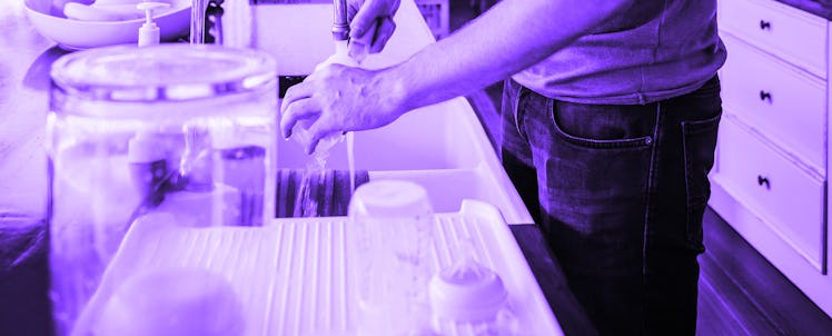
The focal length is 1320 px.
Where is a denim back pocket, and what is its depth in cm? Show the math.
Pixel: (697, 171)
Edge pixels: (694, 248), (701, 120)
Apparent size = √((701 − 694)² + (248 − 120)²) = 128 px
Real size ≈ 15.4 cm
Depth = focal length × real size ÷ apparent size = 1320 × 15.4 ÷ 128 = 158.8 cm
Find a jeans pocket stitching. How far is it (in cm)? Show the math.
Pixel: (594, 141)
Edge pixels: (550, 121), (649, 146)
Apparent size = √((649 − 550)² + (146 − 121)²) = 102 px
Real size ≈ 12.0 cm
Depth = focal length × real size ÷ apparent size = 1320 × 12.0 ÷ 102 = 155.3 cm
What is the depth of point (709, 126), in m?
1.584
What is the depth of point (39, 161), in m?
1.540
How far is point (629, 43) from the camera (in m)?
1.495
